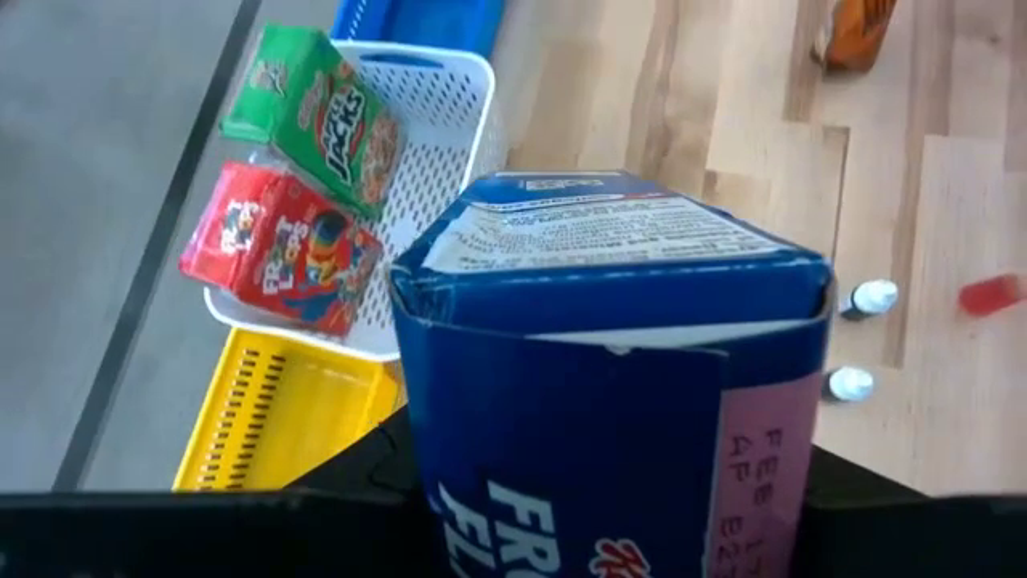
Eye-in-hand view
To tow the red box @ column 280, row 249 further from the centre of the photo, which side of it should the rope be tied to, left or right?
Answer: left
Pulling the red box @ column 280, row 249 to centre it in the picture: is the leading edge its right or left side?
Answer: right
